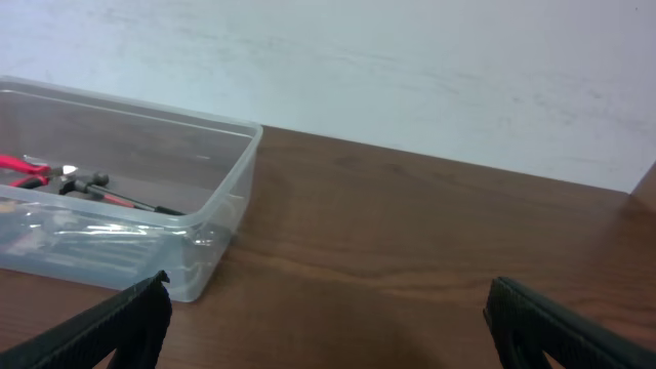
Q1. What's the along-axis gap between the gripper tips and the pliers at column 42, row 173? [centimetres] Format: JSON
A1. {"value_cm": 25}

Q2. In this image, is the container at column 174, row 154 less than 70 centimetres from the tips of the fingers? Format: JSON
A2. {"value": true}

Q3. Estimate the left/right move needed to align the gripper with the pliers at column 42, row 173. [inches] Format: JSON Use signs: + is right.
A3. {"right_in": -12}

